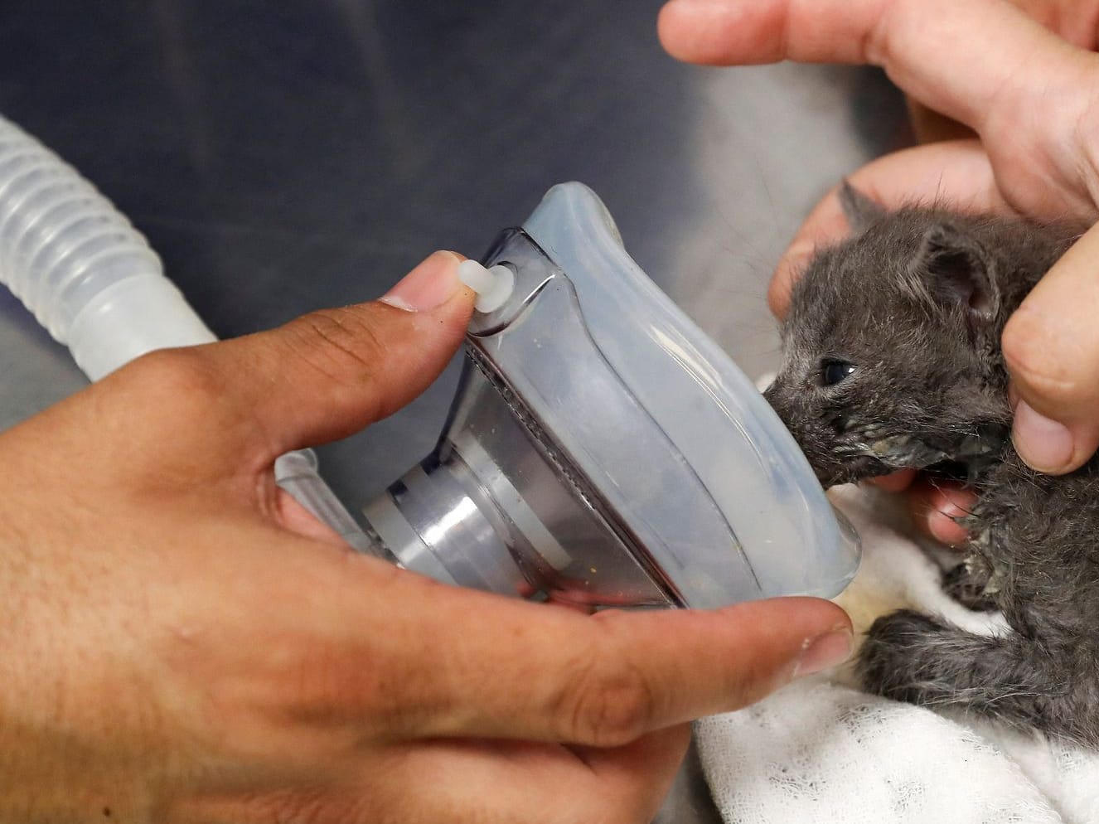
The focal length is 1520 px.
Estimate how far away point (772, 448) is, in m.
0.26
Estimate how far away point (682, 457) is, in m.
0.26
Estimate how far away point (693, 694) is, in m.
0.26
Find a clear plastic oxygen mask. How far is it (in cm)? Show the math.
Position in the image: (607, 443)
Endpoints: (467, 338), (831, 593)
Size in pixels = sqrt((831 - 467)^2 + (593 - 338)^2) = 444 px
Actual size ≈ 8.0 cm
Distance from the camera = focal length * actual size / size in pixels = 1520 * 8.0 / 444 = 27.4 cm
